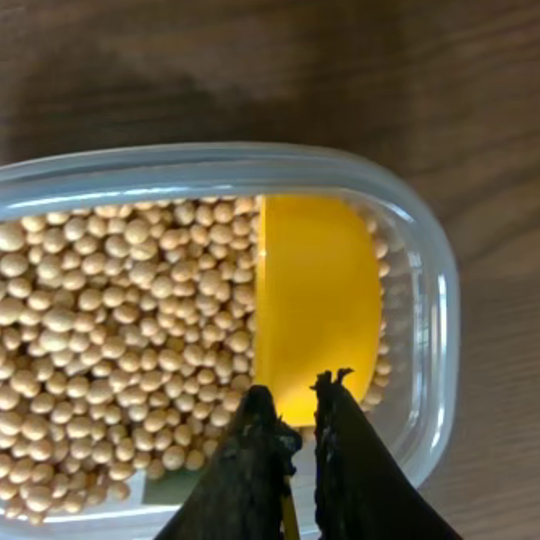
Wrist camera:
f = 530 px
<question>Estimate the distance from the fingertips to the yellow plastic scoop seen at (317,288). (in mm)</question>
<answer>65 mm</answer>
